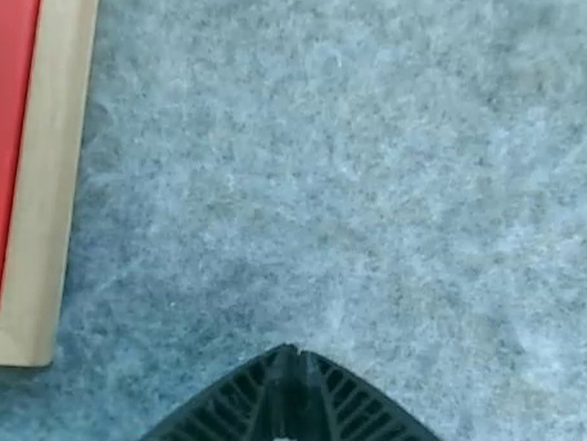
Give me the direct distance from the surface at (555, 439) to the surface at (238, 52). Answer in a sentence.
A string stretched from the surface at (555, 439) to the surface at (238, 52) would measure 0.122 m.

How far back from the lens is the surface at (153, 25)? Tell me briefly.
The scene depth at the surface at (153, 25) is 0.153 m.

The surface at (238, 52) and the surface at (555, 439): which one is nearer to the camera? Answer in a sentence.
Of the surface at (238, 52) and the surface at (555, 439), the camera is closer to the surface at (555, 439).

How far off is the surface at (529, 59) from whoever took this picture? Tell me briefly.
The surface at (529, 59) is at a depth of 0.147 m.

